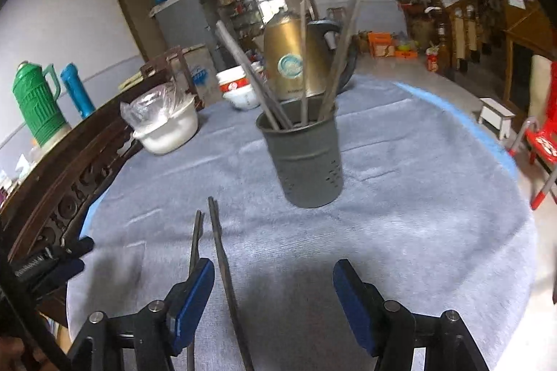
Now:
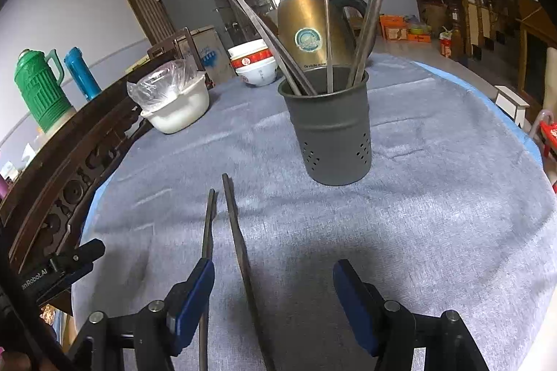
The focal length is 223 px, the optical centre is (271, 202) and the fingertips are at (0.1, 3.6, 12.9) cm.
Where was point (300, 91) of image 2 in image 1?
[277, 122]
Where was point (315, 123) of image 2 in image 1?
[288, 154]
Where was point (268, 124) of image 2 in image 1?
[251, 149]
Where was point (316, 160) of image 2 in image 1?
[291, 186]
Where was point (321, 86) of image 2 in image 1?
[296, 118]
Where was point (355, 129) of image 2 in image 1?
[325, 157]
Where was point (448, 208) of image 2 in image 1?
[413, 225]
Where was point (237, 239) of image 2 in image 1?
[220, 256]
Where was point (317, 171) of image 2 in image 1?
[292, 195]
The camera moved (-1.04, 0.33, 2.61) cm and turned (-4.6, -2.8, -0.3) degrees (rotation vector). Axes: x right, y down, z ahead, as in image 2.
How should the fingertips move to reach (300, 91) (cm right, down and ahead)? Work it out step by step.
Same point in image 1: (277, 122)
Lens distortion: too large to triangulate
Depth ≈ 19.0 cm
Right of the camera ≈ 2.7 cm
Down from the camera ≈ -10.5 cm
From the fingertips = (right, down, depth) − fingertips = (2.7, -10.5, 19.0) − (0.1, 3.6, 12.9) = (2.6, -14.1, 6.1) cm
Between the fingers? no
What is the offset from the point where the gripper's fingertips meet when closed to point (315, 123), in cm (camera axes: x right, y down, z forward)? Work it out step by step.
Same point in image 1: (288, 154)
Lens distortion: too large to triangulate
Depth ≈ 16.9 cm
Right of the camera ≈ 3.5 cm
Down from the camera ≈ -6.4 cm
From the fingertips = (right, down, depth) − fingertips = (3.5, -6.4, 16.9) − (0.1, 3.6, 12.9) = (3.4, -10.0, 4.0) cm
Between the fingers? no
